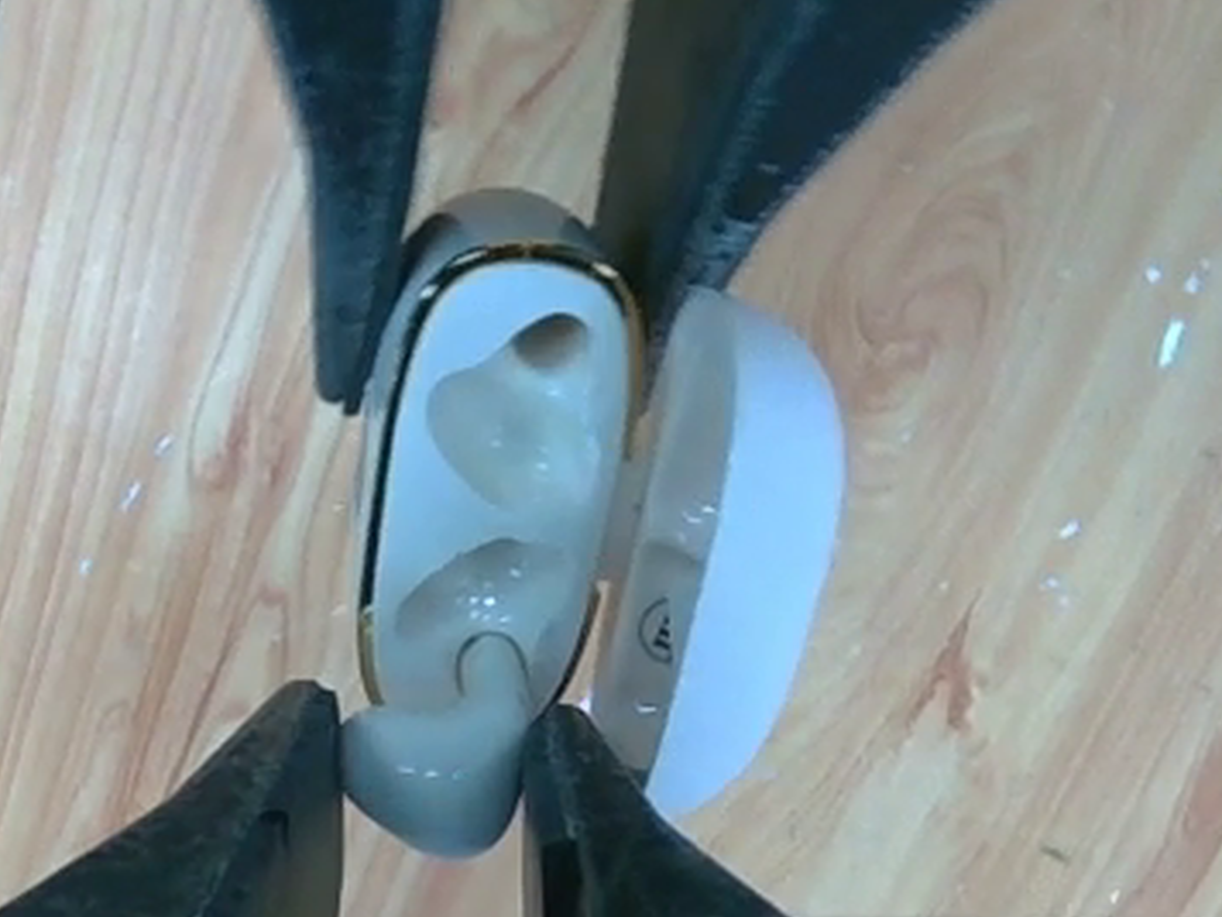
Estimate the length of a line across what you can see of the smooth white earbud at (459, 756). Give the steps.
True size ≈ 1.8 cm
Opposite edges: (367, 815), (530, 712)
Size in the image = √((530 - 367)² + (815 - 712)²) = 193 px
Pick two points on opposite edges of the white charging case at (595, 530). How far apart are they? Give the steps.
True size ≈ 4.2 cm
Opposite edges: (365, 516), (831, 546)
Size in the image = √((831 - 365)² + (546 - 516)²) = 467 px
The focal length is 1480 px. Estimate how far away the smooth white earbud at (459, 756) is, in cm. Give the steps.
Distance = focal length × true size / size in the image = 1480 × 1.8 / 193 = 13.8 cm
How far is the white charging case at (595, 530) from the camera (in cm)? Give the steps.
Distance = focal length × true size / size in the image = 1480 × 4.2 / 467 = 13.3 cm
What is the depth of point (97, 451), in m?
0.27
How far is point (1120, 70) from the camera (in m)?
0.25
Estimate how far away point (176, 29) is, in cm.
24.2
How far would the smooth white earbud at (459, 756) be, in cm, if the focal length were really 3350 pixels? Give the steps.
Distance = focal length × true size / size in the image = 3350 × 1.8 / 193 = 31.2 cm
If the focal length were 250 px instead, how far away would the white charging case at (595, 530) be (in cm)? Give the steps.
Distance = focal length × true size / size in the image = 250 × 4.2 / 467 = 2.2 cm
